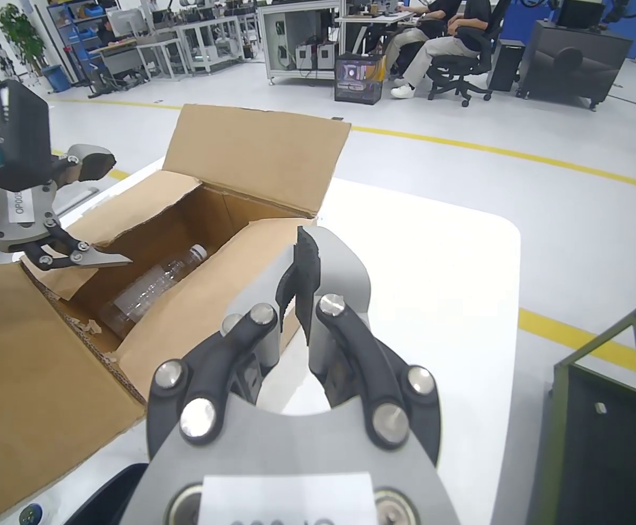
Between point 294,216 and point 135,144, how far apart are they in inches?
111.72

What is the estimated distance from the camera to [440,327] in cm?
37.4

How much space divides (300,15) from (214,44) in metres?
2.000

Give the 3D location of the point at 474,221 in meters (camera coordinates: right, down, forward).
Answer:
(0.305, -0.080, 0.506)

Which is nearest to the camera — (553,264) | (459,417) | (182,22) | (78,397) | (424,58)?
(78,397)

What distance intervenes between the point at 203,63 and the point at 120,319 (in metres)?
4.980

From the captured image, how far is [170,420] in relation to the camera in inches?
2.35

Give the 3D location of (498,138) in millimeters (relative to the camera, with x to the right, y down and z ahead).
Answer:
(1429, -979, 1976)

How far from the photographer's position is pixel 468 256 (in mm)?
452

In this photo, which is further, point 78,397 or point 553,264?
point 553,264

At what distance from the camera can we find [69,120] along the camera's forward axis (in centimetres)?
293.5

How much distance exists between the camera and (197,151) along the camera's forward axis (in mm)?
381

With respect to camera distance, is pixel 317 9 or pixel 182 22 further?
pixel 182 22

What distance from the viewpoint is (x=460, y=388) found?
322 millimetres

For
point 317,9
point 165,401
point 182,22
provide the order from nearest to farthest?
point 165,401, point 317,9, point 182,22

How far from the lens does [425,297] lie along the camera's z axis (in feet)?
1.334

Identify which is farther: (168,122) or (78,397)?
(168,122)

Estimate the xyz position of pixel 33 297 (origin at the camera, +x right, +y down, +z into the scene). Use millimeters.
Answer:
(-273, 35, 215)

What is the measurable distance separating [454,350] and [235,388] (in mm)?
357

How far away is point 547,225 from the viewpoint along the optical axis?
4.477 ft

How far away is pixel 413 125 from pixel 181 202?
2321mm

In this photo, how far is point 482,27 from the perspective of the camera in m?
2.025

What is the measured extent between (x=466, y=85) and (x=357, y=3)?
1357mm
